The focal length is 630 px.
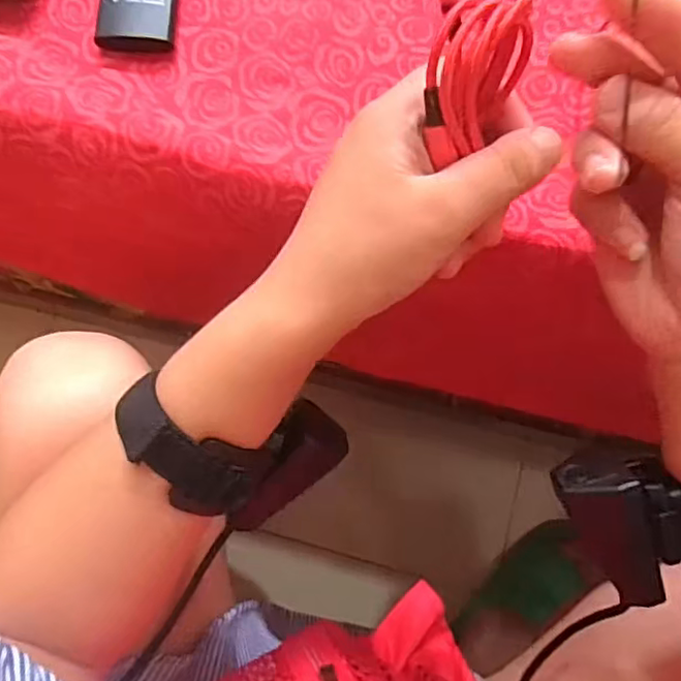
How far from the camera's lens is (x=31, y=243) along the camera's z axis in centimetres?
45.5

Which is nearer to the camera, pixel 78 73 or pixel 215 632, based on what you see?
pixel 78 73

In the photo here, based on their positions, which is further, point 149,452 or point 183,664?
point 183,664

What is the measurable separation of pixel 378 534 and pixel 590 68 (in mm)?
792

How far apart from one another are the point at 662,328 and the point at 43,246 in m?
0.40

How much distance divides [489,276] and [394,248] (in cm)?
25.1

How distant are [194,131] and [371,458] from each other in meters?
0.70

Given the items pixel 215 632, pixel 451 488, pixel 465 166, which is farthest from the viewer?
pixel 451 488

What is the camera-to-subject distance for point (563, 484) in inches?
11.22

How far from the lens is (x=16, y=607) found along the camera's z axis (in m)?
0.25

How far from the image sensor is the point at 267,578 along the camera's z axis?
0.85 m

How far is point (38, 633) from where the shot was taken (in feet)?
0.81

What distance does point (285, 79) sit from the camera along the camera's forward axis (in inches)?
13.25

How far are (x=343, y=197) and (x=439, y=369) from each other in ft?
0.91

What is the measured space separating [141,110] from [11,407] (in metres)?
0.17

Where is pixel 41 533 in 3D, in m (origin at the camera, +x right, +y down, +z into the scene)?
(-0.127, 0.082, 0.253)

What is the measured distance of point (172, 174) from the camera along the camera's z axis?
0.32 m

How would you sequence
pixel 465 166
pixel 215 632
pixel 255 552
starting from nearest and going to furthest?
pixel 465 166, pixel 215 632, pixel 255 552

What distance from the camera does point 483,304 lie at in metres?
0.47

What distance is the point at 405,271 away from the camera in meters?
0.24

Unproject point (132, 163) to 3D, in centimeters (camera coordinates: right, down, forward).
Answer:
(-11.1, -9.3, 32.3)

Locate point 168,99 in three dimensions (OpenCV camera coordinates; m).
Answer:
(-0.093, -0.128, 0.327)
